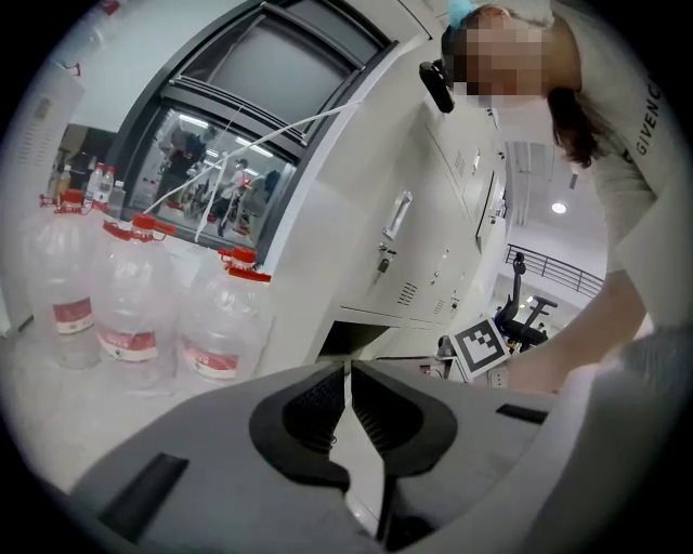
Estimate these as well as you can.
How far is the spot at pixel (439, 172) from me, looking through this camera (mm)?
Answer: 350 mm.
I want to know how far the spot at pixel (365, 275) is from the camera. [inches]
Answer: 12.7 in.
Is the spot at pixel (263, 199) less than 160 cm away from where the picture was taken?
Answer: Yes.
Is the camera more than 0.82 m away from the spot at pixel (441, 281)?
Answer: No.
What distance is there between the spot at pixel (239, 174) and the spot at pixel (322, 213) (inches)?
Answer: 26.8 in.
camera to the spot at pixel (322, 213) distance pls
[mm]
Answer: 433 mm.
